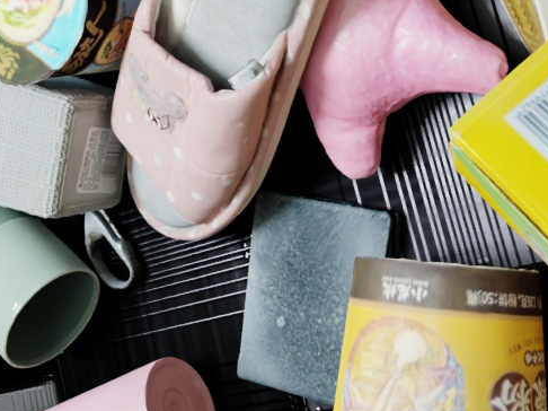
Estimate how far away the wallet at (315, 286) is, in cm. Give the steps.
Endpoints: (326, 201), (294, 395)
Physical size ≈ 11.7 cm
Apparent size = √((326 - 294)² + (395 - 201)²) = 197 px
Focal length ≈ 1030 px
Distance from the camera = focal length · physical size / apparent size = 1030 · 11.7 / 197 = 61.2 cm
